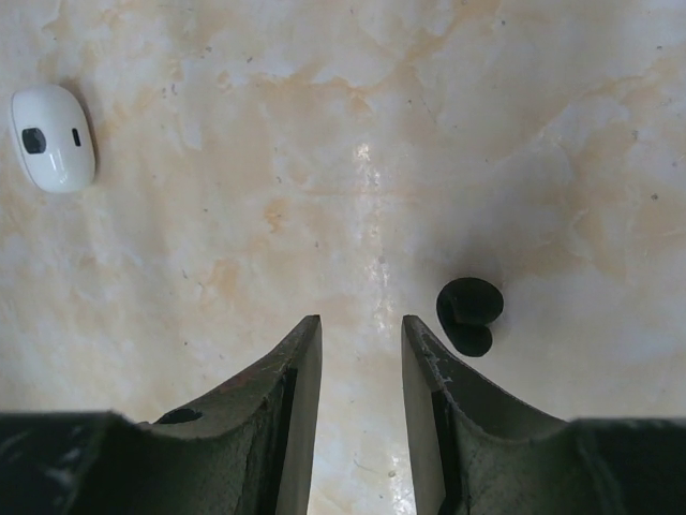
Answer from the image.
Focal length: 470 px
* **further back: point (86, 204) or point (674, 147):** point (86, 204)
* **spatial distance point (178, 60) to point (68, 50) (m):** 0.081
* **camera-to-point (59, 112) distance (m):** 0.233
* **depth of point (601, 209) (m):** 0.129
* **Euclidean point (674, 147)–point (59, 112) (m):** 0.257
